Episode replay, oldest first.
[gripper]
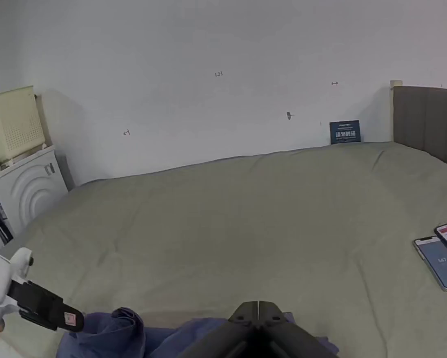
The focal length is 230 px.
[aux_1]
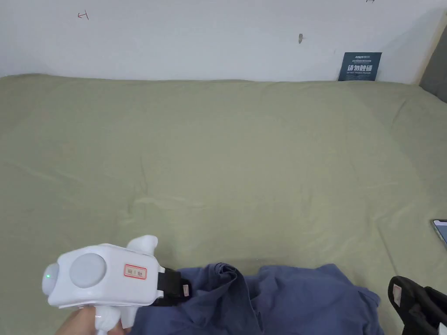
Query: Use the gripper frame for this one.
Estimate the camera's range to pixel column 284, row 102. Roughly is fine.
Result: about 117 cm
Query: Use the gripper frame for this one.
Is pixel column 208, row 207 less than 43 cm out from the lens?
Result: no
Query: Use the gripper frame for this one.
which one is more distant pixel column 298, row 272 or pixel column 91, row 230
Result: pixel column 91, row 230
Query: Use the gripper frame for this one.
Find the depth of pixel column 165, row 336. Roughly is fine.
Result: about 28 cm
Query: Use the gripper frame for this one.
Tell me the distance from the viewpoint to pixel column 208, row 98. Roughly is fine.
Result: about 123 cm
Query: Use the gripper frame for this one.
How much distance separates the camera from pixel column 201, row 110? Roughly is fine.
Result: about 126 cm
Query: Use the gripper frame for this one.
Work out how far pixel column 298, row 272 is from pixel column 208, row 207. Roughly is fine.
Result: about 39 cm
